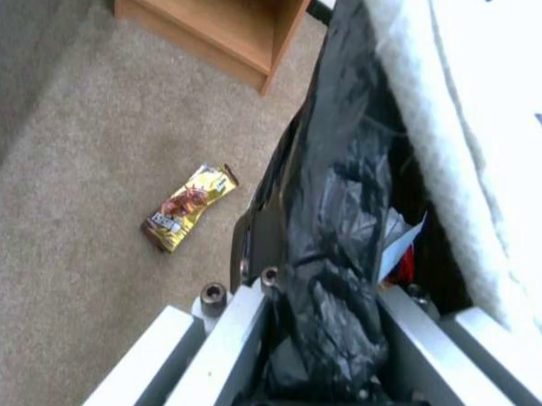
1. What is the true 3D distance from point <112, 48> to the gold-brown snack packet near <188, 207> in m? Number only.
0.322
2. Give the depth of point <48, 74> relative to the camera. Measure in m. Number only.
0.558
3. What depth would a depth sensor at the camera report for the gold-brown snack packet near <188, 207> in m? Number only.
0.589
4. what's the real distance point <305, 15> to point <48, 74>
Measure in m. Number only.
0.778
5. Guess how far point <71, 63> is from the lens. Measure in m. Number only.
0.586
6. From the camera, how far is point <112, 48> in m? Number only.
0.640
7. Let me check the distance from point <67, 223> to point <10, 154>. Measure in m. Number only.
0.128
